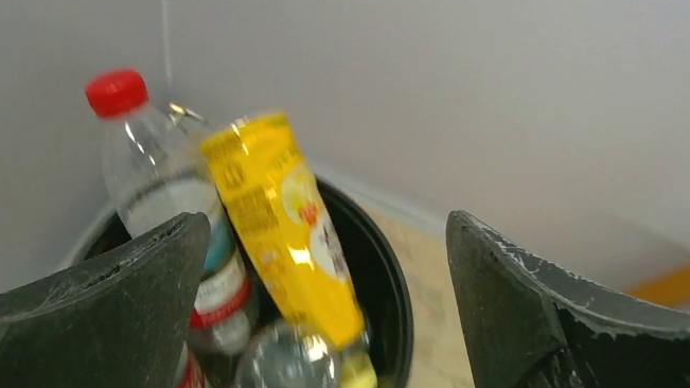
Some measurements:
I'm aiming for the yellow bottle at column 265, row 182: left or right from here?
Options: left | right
left
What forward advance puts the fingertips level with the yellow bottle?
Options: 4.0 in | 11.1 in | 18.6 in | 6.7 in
4.0 in
